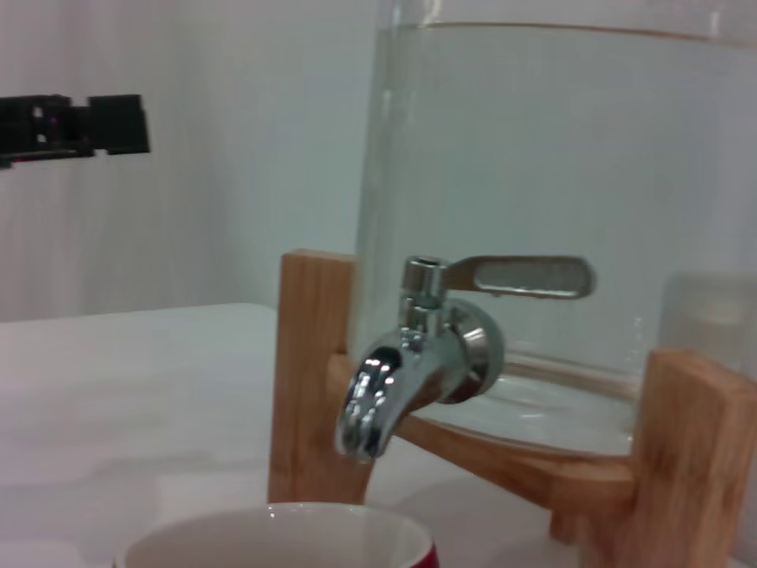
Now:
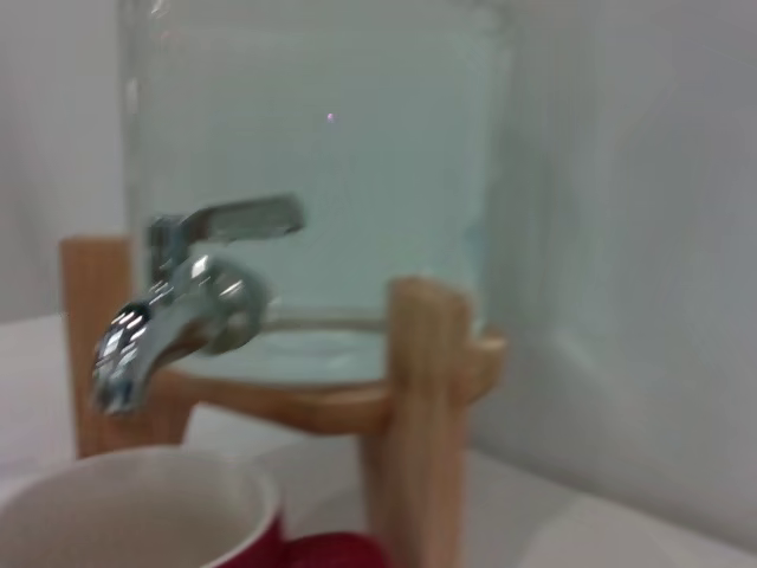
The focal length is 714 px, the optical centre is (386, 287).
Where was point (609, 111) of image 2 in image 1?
out of view
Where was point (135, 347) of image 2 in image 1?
[385, 393]
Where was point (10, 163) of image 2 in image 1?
[199, 154]
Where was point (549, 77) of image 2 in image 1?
out of view
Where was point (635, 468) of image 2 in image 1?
out of view
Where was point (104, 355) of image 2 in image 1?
[358, 396]
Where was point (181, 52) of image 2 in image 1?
[453, 83]
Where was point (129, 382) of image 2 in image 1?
[377, 428]
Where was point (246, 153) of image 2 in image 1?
[509, 195]
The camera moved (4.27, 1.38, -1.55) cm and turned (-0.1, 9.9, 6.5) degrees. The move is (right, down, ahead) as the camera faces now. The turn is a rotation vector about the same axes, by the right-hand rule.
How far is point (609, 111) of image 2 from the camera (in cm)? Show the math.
Match in image 1: out of view, so can't triangulate
Depth by eye ≈ 36.2 cm
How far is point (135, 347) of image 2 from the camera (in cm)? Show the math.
Match in image 1: (385, 393)
Lens distortion: small
With the camera's turn undone = (385, 393) rotated by (0.1, -9.9, -6.5) degrees = (273, 400)
Disparity in x = 273 - 135 = 138 px
Pixels from centre = 273 - 386 = -113 px
Depth = (focal length · move right - pixels from centre · move ahead) / disparity = (714 · 4.27 - (-113) · (-1.55)) / 138 = (3048.78 - 175.15) / 138 = 2873.63 / 138 = 20.8 cm
